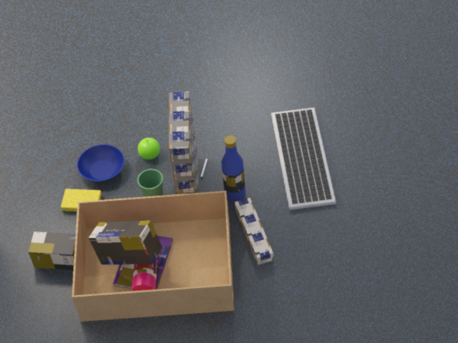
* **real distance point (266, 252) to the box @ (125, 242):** 0.38 m.
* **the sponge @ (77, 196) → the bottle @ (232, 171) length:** 0.46 m.
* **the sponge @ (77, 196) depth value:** 2.85 m.
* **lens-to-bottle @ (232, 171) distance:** 2.73 m.
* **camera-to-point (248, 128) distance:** 3.00 m.
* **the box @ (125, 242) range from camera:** 2.58 m.
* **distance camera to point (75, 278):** 2.57 m.
